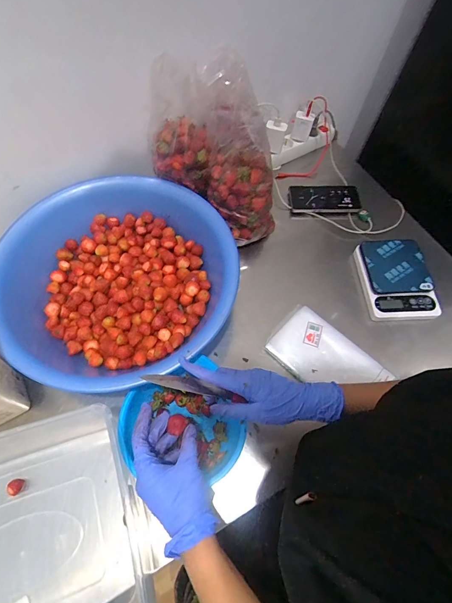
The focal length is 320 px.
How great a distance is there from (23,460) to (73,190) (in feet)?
1.568

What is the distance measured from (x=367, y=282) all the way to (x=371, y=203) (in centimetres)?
23.2

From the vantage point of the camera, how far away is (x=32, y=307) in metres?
0.581

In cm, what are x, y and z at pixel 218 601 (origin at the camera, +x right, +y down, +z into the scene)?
(-0.7, 26.0, 28.2)

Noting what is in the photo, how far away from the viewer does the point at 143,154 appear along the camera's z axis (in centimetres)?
64.5

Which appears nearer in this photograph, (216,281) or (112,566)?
(112,566)

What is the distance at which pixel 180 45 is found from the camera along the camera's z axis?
0.621 metres

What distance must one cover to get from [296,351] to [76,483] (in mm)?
421

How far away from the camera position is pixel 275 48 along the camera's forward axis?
608 mm

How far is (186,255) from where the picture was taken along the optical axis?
2.082 ft

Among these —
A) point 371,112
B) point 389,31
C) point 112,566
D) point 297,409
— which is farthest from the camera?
point 371,112

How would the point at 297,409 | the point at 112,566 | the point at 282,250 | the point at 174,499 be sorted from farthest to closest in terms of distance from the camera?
the point at 282,250, the point at 112,566, the point at 297,409, the point at 174,499

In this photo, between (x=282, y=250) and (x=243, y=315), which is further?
(x=282, y=250)

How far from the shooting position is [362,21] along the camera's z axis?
18.09 inches

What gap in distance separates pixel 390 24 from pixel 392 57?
155mm

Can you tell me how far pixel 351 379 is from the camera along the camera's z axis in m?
0.573

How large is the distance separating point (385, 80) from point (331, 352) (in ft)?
1.965

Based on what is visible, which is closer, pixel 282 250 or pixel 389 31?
pixel 389 31

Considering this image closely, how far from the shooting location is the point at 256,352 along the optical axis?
0.615 m

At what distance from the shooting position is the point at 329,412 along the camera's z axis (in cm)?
38.0

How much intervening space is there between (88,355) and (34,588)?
1.063 ft

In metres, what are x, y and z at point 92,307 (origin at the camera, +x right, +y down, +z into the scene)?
(-0.249, 0.011, 0.604)

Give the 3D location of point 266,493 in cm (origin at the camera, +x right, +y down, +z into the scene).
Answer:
(6.3, 29.8, 50.4)
